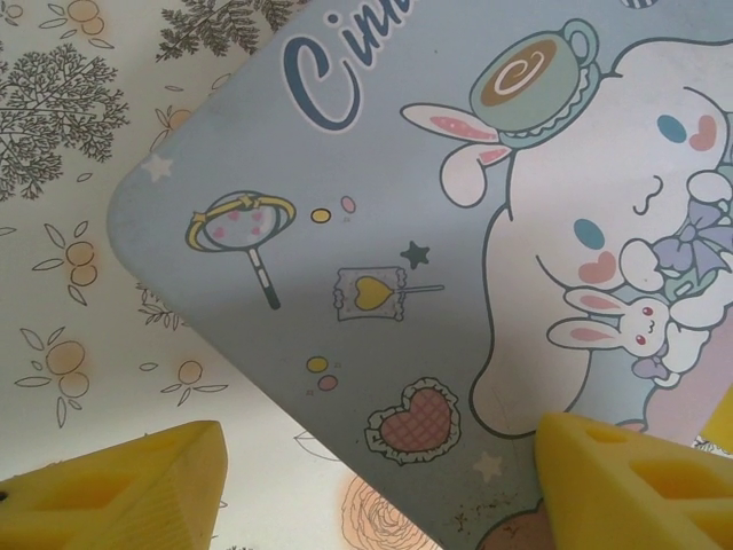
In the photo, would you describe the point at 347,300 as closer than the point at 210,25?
Yes

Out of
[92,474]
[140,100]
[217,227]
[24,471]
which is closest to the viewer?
[92,474]

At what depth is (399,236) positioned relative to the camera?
9.6 centimetres

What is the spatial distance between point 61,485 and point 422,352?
2.59 inches

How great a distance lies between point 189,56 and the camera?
6.87 inches

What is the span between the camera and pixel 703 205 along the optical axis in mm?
104

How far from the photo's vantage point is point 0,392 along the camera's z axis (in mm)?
151

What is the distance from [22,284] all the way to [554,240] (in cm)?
17.5

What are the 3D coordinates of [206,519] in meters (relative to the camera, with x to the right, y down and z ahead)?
(-0.032, 0.048, 0.087)

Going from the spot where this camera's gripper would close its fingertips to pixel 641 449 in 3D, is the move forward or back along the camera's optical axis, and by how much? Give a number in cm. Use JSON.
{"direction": "back", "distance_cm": 2.0}

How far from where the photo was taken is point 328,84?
0.099 meters

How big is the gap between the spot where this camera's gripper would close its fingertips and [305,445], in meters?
0.074

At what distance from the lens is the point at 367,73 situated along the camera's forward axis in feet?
0.328

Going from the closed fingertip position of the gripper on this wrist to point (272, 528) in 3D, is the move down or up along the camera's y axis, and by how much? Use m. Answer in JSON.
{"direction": "down", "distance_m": 0.054}

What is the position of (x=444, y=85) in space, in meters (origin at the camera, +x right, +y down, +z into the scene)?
(0.017, -0.043, 0.101)

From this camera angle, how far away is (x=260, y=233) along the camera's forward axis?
9.3cm

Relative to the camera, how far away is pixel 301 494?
15.6 centimetres

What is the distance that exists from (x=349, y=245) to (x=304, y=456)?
0.097 m

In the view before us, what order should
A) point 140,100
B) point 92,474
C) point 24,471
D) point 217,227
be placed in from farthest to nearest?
1. point 140,100
2. point 24,471
3. point 217,227
4. point 92,474

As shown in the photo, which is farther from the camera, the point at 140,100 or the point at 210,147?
the point at 140,100

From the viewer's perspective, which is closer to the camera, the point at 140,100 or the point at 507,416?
the point at 507,416

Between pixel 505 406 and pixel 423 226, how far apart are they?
0.138 ft

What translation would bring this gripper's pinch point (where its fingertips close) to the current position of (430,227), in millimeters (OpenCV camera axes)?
(11, -45, 3)

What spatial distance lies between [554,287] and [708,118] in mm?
59

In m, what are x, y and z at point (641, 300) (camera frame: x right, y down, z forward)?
(0.061, 0.006, 0.100)

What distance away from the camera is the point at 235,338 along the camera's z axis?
3.57 inches

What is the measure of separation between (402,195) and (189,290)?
4.9cm
